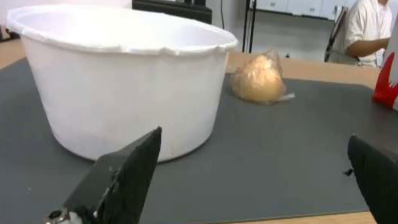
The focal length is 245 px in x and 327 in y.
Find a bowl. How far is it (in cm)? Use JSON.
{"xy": [121, 76], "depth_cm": 21.8}
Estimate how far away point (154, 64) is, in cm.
22.2
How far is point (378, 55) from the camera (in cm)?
193.9
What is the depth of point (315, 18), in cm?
293.4
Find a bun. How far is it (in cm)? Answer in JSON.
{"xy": [259, 80], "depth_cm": 42.3}
